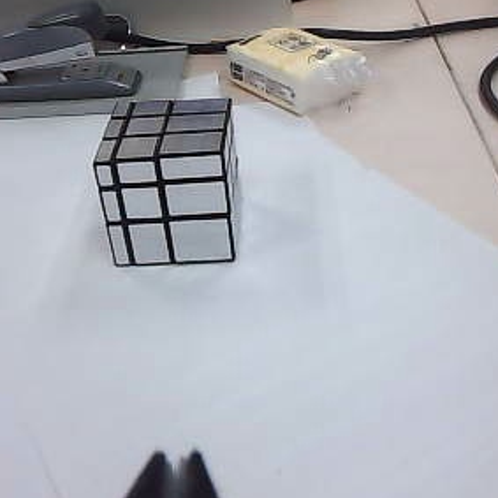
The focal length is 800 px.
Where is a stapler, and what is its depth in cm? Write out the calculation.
Position in the image: (37, 62)
Edges: (32, 20), (35, 101)
Span in pixels = √((35 - 32)² + (101 - 20)²) = 81 px
Real span ≈ 5.2 cm
Distance from the camera = focal length · real span / span in pixels = 800 · 5.2 / 81 = 51.4 cm
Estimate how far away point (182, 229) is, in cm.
35.8
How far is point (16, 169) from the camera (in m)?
0.46
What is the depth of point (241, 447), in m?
0.28
